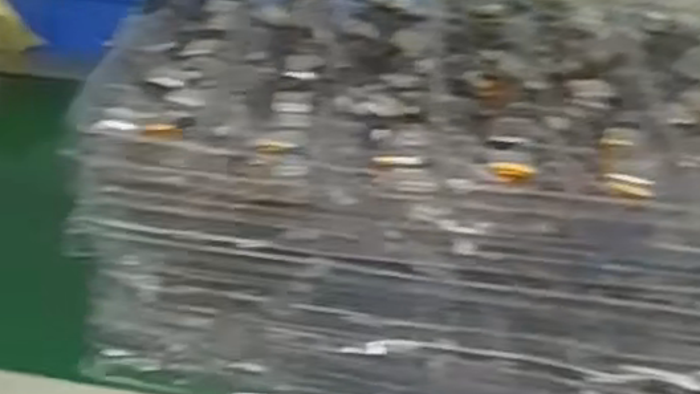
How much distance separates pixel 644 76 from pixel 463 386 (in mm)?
264

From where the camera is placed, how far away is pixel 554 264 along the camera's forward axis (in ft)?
1.94

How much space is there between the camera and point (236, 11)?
0.70 meters

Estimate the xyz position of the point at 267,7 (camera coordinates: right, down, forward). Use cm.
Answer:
(-6.4, -14.3, 71.2)

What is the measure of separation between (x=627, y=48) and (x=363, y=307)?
11.66 inches

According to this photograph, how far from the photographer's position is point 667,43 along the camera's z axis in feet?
2.42

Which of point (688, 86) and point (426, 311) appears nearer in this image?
point (426, 311)

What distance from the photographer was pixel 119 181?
54.1 cm

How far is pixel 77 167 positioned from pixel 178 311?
11.6 cm

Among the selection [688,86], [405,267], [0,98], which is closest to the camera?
[405,267]

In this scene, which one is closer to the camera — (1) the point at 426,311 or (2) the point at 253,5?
(1) the point at 426,311

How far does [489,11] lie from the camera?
2.463 ft

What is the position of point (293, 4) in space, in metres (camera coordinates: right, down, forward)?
(-0.044, -0.146, 0.720)

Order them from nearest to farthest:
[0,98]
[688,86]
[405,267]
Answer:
[405,267], [688,86], [0,98]

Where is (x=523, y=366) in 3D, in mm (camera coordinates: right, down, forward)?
(105, 106, 604)

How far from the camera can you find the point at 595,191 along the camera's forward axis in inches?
22.16

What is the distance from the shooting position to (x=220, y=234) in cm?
56.9

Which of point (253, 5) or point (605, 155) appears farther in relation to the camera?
point (253, 5)

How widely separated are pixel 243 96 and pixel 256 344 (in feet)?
0.54

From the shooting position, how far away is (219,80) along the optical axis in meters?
0.63

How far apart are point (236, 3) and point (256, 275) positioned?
235 mm

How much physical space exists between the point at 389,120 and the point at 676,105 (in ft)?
0.66

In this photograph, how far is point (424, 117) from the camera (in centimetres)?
61.6
